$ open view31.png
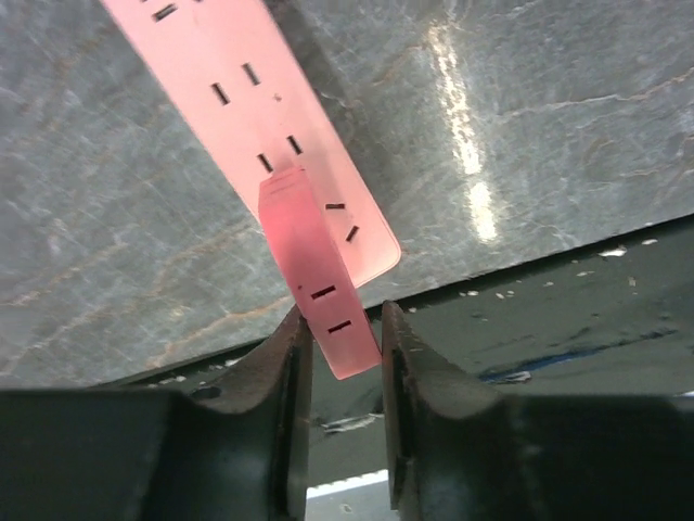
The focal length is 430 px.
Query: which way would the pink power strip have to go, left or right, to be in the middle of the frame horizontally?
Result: right
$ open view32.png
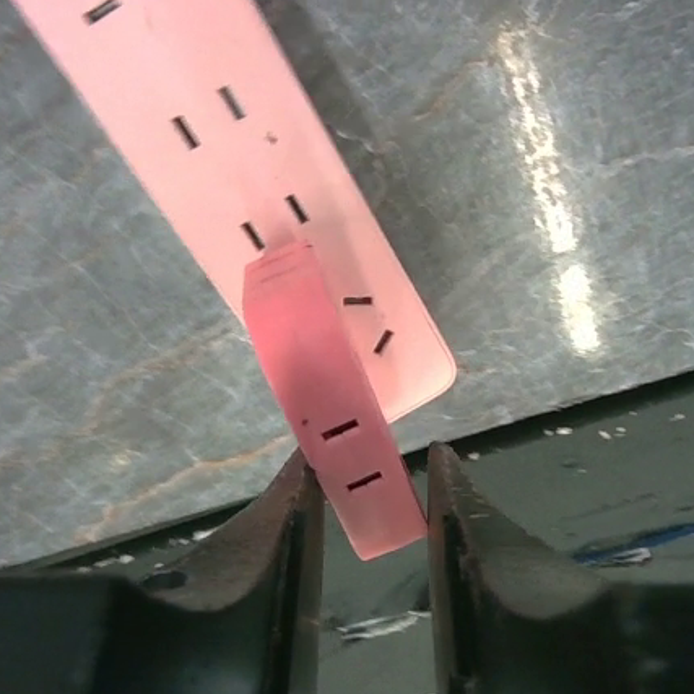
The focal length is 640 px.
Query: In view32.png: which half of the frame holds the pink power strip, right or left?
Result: left
